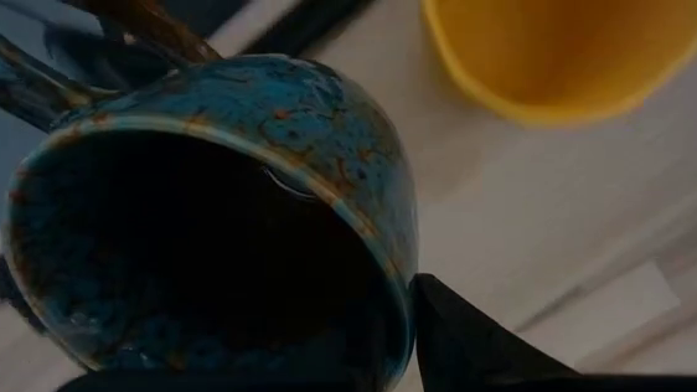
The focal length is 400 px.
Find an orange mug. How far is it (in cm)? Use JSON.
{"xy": [569, 56], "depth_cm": 19.5}
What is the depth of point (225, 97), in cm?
8.5
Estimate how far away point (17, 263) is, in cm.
9.5
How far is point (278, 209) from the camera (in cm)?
16.4
